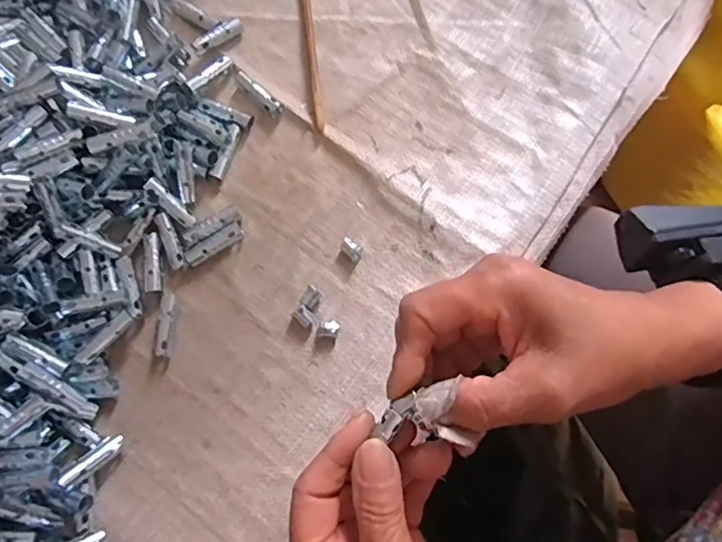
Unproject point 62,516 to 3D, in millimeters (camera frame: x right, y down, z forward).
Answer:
(-169, 137, 319)

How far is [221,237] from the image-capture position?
0.357 meters

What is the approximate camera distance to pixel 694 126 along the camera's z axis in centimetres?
49.7

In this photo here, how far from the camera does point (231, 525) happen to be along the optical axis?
1.075ft

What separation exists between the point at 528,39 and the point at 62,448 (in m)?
0.400

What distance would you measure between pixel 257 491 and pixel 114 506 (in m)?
0.085

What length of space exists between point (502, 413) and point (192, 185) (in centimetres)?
24.0

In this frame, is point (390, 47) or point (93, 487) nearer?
point (93, 487)

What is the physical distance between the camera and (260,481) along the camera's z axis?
33.4cm

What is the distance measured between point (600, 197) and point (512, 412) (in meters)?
0.701

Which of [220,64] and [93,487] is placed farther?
[220,64]

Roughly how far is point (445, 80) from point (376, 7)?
0.076 meters

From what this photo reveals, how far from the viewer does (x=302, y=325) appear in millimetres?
352

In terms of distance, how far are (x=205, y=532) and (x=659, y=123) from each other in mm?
518

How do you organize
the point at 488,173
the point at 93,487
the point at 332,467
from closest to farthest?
the point at 332,467
the point at 93,487
the point at 488,173

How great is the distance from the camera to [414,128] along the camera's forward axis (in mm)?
383

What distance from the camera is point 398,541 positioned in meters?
0.244

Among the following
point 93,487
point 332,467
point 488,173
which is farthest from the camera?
point 488,173

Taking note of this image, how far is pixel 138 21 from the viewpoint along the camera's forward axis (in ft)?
1.261

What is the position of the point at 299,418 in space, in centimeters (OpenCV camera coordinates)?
(-3.8, 8.8, 34.4)

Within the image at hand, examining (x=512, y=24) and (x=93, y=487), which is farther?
(x=512, y=24)

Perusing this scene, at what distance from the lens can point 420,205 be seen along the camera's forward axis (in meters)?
0.363

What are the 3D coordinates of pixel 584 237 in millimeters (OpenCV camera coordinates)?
(167, -27, 423)
